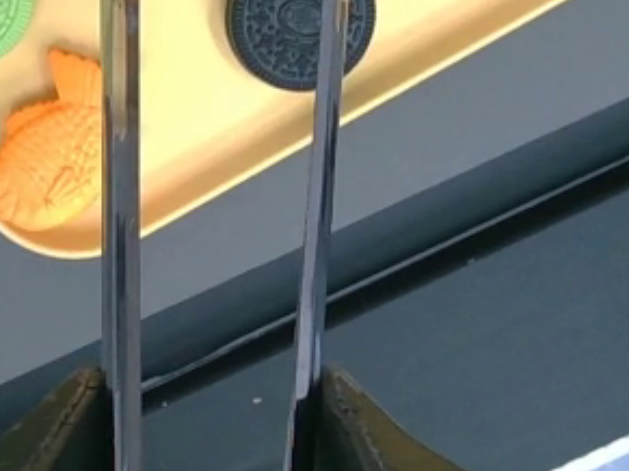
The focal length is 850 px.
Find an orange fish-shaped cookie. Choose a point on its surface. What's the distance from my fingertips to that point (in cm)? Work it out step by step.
Where the fingertips would meet: at (208, 389), depth ≈ 14.9 cm
Orange fish-shaped cookie: at (46, 165), depth ≈ 25.9 cm
Ahead = object depth − fingertip depth = 25.9 − 14.9 = 11.0 cm
Right of the fingertips ≈ -4.9 cm
Down from the fingertips ≈ -5.4 cm
Distance = √(ahead² + right² + down²) = √(11.0² + (-4.9)² + (-5.4)²) = 13.2 cm
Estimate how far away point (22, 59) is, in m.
0.260
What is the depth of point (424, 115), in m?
0.296
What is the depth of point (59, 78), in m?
0.258
